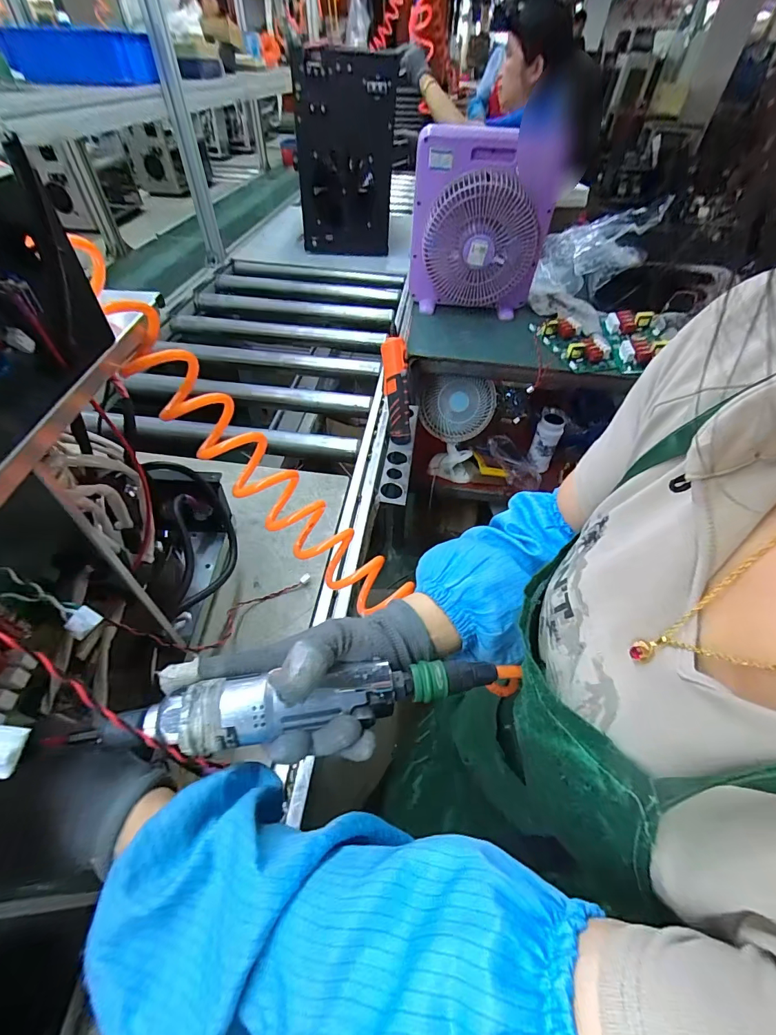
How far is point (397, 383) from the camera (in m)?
0.76
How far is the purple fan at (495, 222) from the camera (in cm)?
96.4
